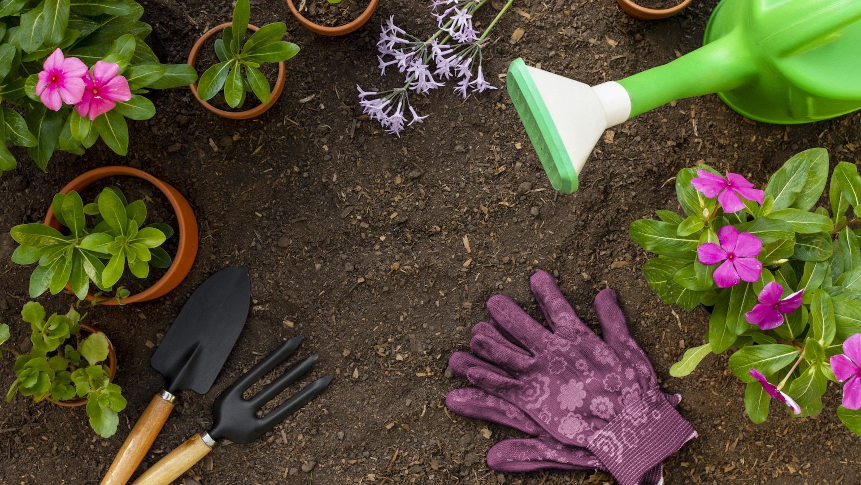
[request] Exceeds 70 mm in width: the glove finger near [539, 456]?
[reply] no
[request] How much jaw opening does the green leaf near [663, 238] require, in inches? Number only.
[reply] 0.9
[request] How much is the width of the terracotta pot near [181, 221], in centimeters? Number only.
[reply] 13.7
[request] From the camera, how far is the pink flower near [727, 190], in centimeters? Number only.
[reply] 49.6
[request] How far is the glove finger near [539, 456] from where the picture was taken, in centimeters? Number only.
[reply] 71.2
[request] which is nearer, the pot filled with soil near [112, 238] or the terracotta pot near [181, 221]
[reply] pot filled with soil
